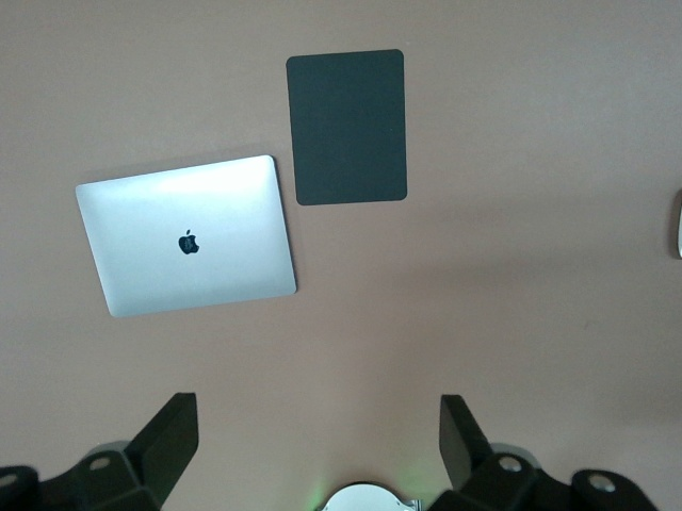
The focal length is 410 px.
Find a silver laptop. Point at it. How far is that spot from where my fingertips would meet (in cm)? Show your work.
Where the fingertips would meet: at (318, 416), depth ≈ 16.4 cm
Silver laptop: at (193, 236), depth ≈ 62.3 cm
Ahead = object depth - fingertip depth = 62.3 - 16.4 = 45.9 cm
Right of the fingertips ≈ -21.8 cm
Down from the fingertips ≈ -9.7 cm
Total distance = √(ahead² + right² + down²) = √(45.9² + (-21.8)² + (-9.7)²) = 51.7 cm
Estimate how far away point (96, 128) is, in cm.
59.8
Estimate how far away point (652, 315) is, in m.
0.646
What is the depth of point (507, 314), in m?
0.649
